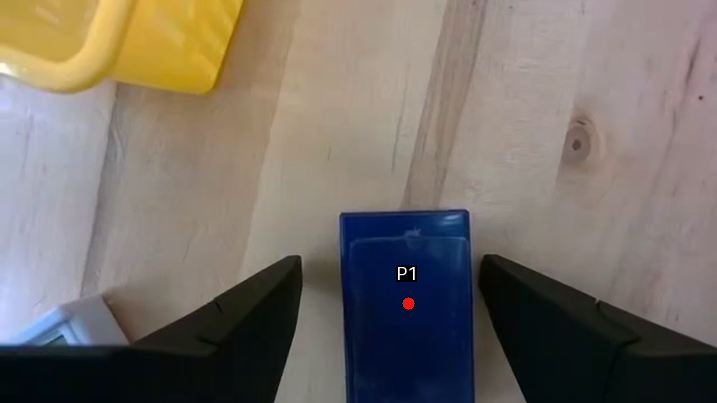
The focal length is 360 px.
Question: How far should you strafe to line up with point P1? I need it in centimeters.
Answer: right 0.1 centimetres

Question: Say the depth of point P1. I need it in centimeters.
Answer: 8.6 centimetres

